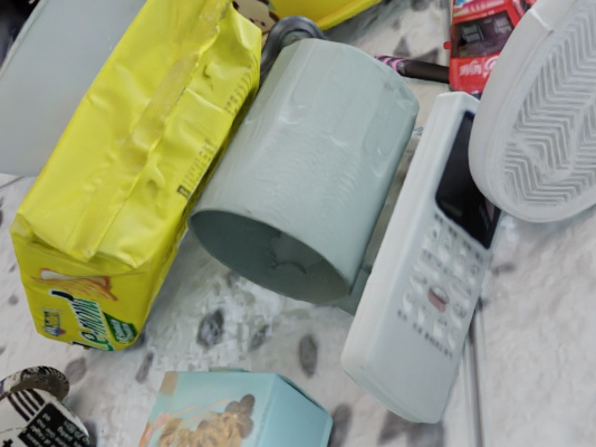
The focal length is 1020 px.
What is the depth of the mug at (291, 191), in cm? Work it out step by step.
Endpoints: (374, 58), (259, 286)
Real size: about 12.5 cm
Size in pixels = sqrt((374 - 259)^2 + (286 - 58)^2) = 255 px
Depth = focal length * real size / size in pixels = 1020 * 12.5 / 255 = 50.0 cm
